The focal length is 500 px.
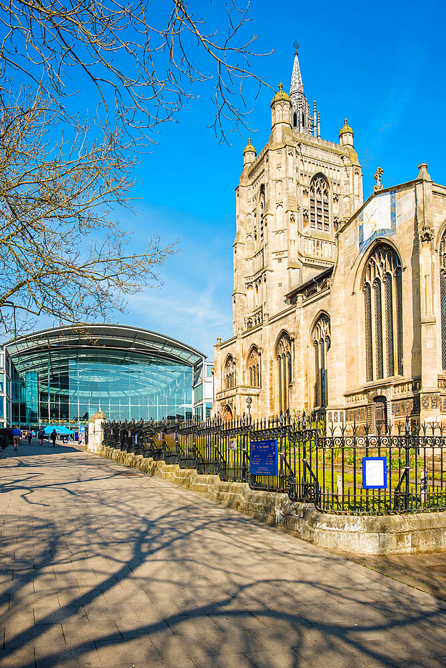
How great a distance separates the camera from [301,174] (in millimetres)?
57031

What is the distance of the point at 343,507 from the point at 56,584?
4.09 meters

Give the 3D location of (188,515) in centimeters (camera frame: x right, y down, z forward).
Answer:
(-62, 324, 891)

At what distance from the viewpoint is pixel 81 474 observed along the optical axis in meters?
15.4

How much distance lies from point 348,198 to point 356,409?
38.7 m

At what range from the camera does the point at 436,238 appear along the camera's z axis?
22.6 meters

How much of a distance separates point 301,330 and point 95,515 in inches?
1154

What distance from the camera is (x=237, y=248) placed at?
198ft

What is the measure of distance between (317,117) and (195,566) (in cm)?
7570

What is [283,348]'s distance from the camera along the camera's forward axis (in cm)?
4147

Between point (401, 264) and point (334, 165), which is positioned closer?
point (401, 264)

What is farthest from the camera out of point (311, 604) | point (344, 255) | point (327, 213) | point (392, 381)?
point (327, 213)

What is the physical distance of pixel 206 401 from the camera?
60.2 m

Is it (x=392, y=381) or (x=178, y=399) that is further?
(x=178, y=399)

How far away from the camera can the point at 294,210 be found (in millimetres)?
53625

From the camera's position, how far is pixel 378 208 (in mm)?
26031

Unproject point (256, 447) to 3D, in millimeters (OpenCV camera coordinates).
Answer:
(626, 2133, 9328)

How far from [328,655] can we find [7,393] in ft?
179

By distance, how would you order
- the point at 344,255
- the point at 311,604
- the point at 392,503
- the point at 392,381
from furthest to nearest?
the point at 344,255, the point at 392,381, the point at 392,503, the point at 311,604

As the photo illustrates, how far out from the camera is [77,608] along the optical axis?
4461 millimetres

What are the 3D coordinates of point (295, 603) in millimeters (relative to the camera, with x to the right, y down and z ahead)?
(716, 2651, 4898)

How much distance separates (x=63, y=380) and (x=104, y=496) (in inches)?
2110

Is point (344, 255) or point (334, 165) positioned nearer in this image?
point (344, 255)
